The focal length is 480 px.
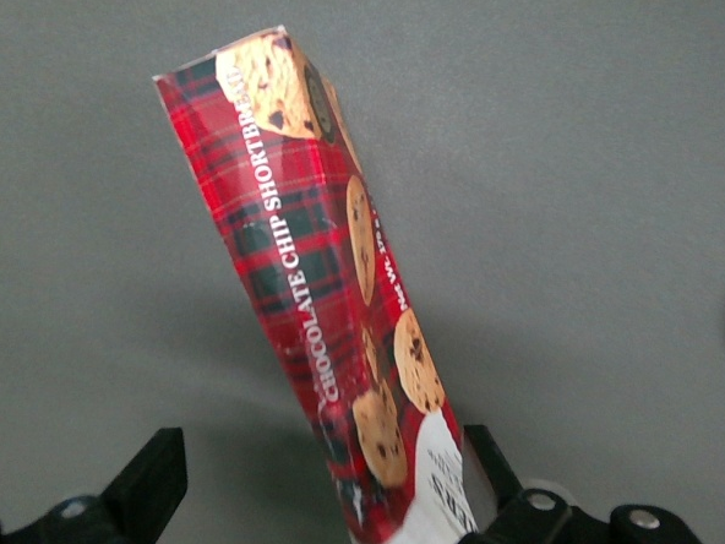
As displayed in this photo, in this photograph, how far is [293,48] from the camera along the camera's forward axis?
5.42 inches

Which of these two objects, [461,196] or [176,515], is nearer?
[461,196]

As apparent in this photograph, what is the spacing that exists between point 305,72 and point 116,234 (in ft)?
0.46

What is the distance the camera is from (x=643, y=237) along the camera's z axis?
0.22 meters

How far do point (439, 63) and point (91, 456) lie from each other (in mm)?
261

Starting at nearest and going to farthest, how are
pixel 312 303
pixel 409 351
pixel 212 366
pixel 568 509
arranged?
pixel 568 509 → pixel 312 303 → pixel 409 351 → pixel 212 366

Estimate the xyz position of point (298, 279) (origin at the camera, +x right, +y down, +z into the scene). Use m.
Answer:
(-0.019, 0.002, 0.140)

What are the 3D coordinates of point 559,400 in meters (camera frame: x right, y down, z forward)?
(0.095, 0.062, 0.231)

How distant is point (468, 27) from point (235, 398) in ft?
0.68

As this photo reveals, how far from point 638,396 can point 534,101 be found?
149 millimetres

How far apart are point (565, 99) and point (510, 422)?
154 mm

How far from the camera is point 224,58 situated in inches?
5.32

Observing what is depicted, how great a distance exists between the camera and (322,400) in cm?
14.5

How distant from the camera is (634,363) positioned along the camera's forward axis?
0.23 meters

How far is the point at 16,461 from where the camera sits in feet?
0.80

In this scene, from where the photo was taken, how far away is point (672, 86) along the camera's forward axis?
214 millimetres

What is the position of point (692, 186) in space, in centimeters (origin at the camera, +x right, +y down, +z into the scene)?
(15.0, -3.9, 21.8)

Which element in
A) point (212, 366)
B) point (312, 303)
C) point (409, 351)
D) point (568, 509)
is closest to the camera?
point (568, 509)

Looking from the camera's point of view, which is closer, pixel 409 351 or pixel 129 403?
pixel 409 351

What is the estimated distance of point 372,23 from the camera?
215 millimetres

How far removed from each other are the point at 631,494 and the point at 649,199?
0.473 ft

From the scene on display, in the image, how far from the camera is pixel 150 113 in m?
0.23
